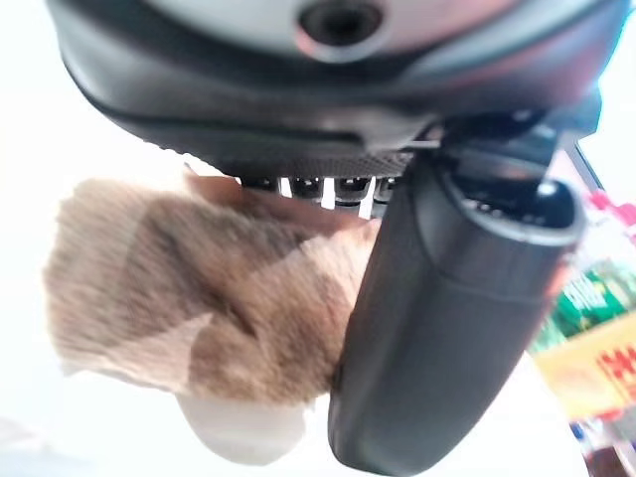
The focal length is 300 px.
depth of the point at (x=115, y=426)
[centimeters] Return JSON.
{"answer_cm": 9.2}
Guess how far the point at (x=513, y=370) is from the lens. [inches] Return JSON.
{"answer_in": 2.3}
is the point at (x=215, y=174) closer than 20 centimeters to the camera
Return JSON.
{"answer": true}
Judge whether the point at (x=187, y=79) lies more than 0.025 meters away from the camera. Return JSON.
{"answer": true}
